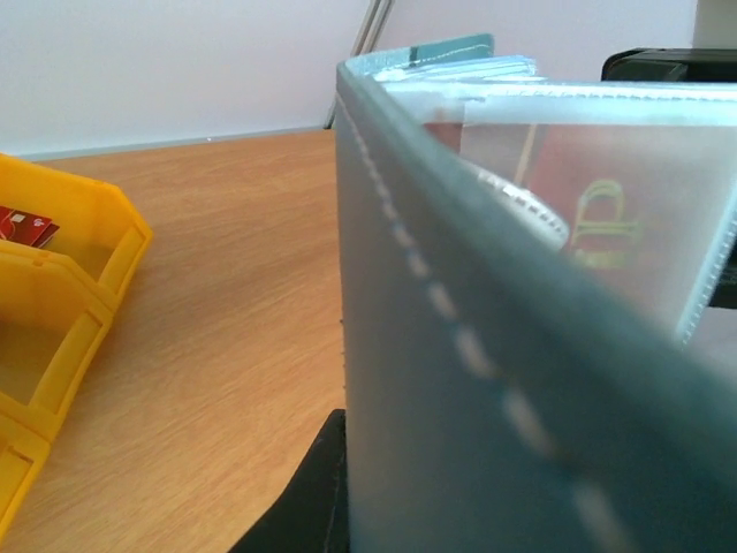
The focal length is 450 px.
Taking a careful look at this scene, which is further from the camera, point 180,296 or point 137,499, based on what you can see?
point 180,296

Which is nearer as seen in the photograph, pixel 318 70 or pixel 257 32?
pixel 257 32

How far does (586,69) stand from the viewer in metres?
0.649

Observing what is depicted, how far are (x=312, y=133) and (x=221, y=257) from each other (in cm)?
42.2

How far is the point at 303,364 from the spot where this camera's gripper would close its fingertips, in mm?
397

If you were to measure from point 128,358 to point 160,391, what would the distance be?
4.4cm

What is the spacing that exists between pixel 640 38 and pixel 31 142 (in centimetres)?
80.0

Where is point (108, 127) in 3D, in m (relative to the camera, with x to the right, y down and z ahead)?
(-0.351, -0.200, 0.612)

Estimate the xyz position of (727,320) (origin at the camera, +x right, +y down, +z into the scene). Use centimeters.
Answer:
(52.1, 6.9, 64.2)

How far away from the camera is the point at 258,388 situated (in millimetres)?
440

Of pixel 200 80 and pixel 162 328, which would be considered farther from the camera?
pixel 200 80

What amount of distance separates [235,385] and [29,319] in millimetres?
185

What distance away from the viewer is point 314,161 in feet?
2.635

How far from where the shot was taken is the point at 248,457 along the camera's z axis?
389 millimetres

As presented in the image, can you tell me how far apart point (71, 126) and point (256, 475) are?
0.499 m

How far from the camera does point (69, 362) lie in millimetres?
346

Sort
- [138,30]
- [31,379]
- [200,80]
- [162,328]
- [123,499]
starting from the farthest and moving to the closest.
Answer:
[200,80] > [138,30] > [162,328] > [31,379] > [123,499]

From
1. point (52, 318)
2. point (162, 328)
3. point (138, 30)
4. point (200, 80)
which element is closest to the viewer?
point (52, 318)

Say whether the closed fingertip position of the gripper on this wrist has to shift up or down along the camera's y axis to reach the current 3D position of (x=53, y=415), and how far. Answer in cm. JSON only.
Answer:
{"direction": "down", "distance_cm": 6.8}

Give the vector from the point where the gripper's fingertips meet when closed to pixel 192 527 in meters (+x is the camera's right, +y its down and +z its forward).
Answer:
(-0.130, 0.157, 0.241)

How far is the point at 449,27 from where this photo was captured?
0.756 meters

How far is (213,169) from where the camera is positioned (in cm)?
66.6

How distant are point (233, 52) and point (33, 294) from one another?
18.51 inches

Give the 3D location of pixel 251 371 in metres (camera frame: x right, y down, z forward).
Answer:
(-0.113, 0.099, 0.451)

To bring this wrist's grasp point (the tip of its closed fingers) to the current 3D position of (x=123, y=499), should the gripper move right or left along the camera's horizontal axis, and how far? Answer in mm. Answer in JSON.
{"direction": "left", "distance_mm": 180}

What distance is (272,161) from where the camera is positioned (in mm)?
746

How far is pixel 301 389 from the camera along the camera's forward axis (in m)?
0.458
